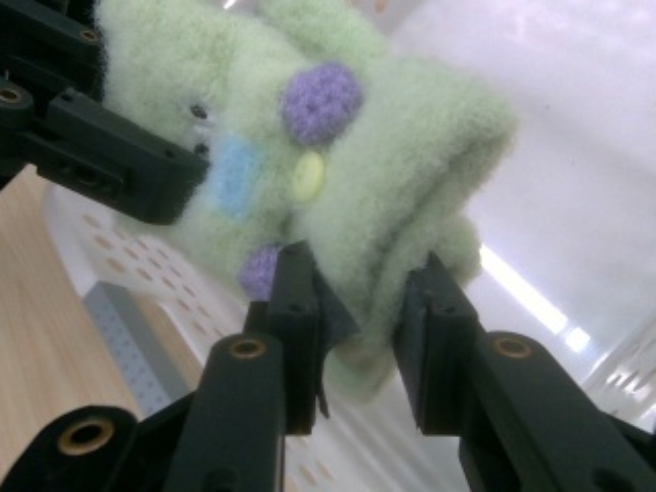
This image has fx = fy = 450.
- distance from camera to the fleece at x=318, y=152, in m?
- 0.10 m
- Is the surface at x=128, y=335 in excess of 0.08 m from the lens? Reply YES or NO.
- YES
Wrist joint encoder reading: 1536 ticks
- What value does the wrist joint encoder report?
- The wrist joint encoder reports 1536 ticks.
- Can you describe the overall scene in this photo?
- Black gripper jaws are holding a fuzzy pale green plush item with purple, blue and yellow details. Another black gripper reaches in from the upper left. Behind them are a white plastic basket with holes in its sides and a light wood-coloured surface.
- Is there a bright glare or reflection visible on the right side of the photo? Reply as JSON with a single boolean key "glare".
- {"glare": true}
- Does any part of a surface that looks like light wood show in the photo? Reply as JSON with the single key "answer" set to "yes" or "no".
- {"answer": "yes"}
